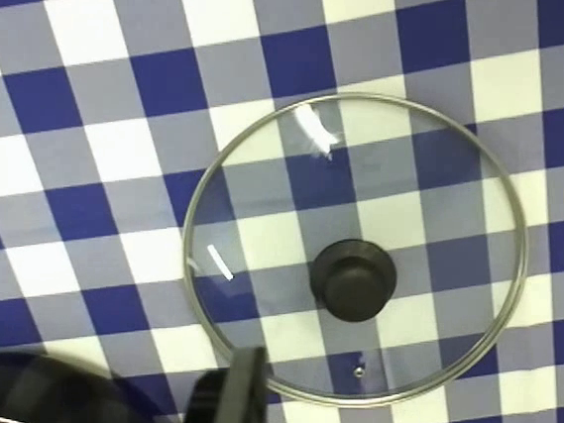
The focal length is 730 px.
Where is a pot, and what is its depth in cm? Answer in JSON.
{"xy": [5, 413], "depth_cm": 49.0}
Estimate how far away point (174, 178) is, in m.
0.509
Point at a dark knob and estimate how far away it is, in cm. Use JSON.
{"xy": [353, 269], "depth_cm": 47.4}
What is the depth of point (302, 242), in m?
0.526
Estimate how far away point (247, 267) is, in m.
0.536
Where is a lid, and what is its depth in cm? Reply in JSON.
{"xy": [358, 230], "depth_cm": 52.1}
